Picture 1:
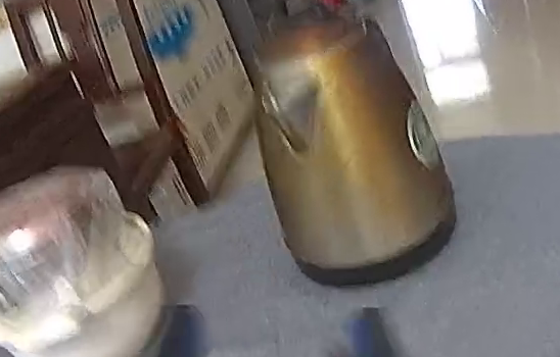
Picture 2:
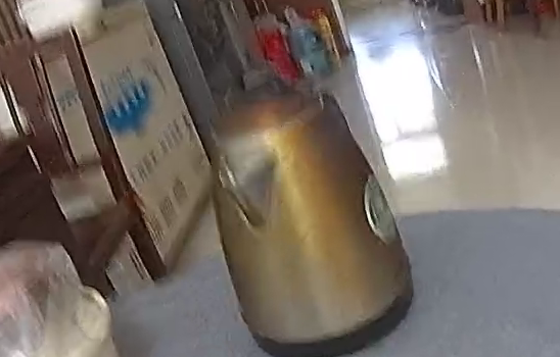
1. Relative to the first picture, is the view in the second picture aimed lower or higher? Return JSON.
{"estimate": "higher"}
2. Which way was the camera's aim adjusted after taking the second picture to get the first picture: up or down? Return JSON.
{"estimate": "down"}
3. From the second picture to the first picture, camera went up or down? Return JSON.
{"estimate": "down"}
